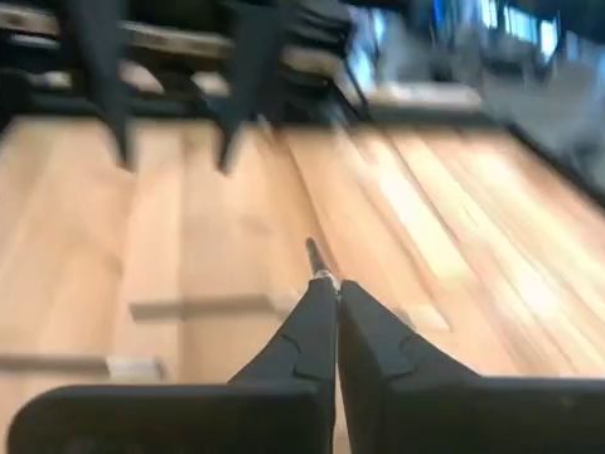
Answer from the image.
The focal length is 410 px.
Prompt: Depth difference? point column 319, row 128 vs. point column 373, row 356.
A: 0.931m
B: 0.527m
C: 0.298m
D: 1.645m
Response: B: 0.527m

Prompt: Does the thin brush located at column 314, row 257 appear closer to the camera than point column 487, row 133 in this picture?
A: No
B: Yes
Response: B: Yes

Prompt: I'm trying to tell which is farther from the camera, point column 604, row 370 or point column 392, row 177.
A: point column 392, row 177
B: point column 604, row 370
Response: A: point column 392, row 177

